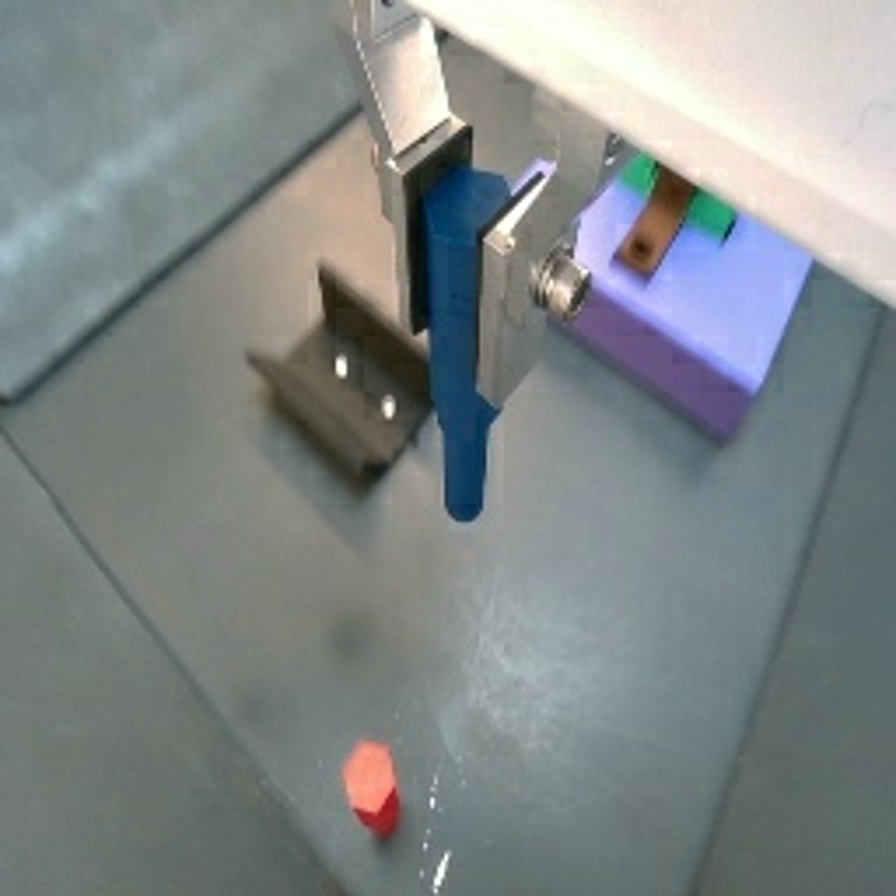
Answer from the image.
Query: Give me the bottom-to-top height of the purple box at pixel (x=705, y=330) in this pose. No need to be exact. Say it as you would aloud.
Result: two inches
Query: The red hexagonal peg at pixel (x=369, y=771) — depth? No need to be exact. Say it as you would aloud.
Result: nine inches
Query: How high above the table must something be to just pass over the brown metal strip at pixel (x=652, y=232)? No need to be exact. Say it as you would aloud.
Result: three inches
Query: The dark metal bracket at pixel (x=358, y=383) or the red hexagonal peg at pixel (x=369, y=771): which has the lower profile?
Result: the dark metal bracket
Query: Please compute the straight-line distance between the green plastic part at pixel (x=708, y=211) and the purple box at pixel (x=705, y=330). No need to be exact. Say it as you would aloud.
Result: four inches
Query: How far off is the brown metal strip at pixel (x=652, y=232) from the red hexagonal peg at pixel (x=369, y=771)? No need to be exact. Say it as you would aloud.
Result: fifteen inches
